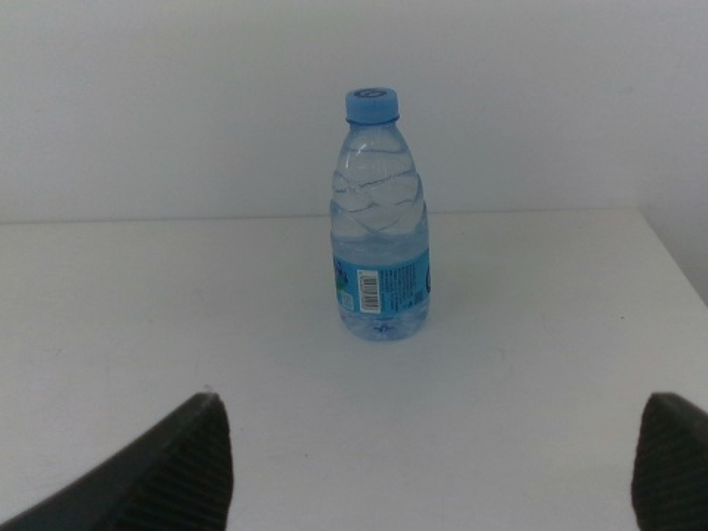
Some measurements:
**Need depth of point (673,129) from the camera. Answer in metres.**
0.603 metres

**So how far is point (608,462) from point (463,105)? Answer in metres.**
0.359 metres

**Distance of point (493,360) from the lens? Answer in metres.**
0.440 metres

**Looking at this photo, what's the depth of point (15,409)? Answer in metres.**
0.425 metres

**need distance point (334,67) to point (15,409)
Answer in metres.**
0.368 metres

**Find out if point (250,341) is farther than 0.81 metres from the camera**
no

